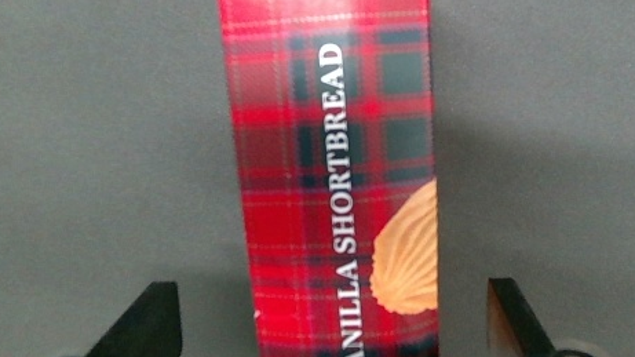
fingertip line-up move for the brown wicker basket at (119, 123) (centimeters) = Not in the image.
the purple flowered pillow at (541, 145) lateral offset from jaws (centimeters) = No purple flowered pillow in view.
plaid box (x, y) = (336, 160)
